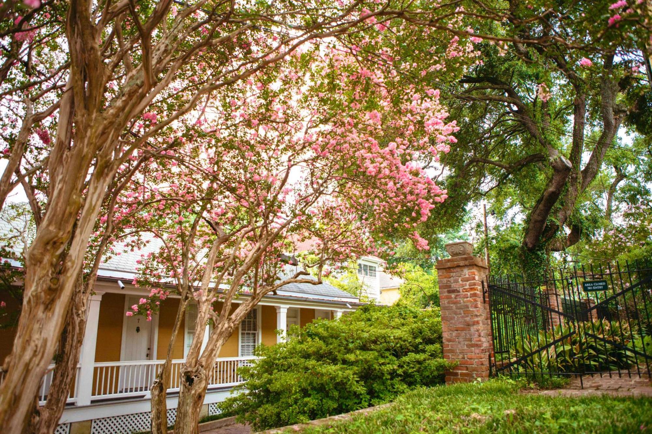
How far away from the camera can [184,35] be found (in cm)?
498

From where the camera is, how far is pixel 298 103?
26.5ft

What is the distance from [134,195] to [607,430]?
26.1ft

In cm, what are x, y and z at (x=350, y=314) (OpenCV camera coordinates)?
(56, 224, 965)

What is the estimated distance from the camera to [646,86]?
450 centimetres

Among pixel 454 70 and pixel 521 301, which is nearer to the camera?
pixel 454 70

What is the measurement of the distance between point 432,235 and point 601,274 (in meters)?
8.82

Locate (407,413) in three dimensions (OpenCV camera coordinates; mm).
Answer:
(859, 2056, 4387)

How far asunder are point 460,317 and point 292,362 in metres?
2.91

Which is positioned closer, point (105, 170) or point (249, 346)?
point (105, 170)

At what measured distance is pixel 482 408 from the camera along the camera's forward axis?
13.6ft

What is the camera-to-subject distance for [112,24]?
677 centimetres

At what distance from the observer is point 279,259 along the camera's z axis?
9.00 m

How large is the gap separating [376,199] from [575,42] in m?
5.52

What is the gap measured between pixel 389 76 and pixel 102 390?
8985 millimetres

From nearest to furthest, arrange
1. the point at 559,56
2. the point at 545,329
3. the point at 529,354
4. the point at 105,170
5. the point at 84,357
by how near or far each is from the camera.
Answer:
the point at 105,170 < the point at 559,56 < the point at 529,354 < the point at 545,329 < the point at 84,357

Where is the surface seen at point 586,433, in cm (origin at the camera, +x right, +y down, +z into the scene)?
(194, 162, 312)

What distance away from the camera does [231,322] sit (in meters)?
7.14

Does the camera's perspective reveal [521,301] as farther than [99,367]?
No

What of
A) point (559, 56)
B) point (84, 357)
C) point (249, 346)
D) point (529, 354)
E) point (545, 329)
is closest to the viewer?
point (559, 56)

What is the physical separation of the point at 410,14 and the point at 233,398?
20.9 feet

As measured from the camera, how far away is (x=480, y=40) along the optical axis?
38.7 feet

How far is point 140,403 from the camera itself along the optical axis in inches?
403
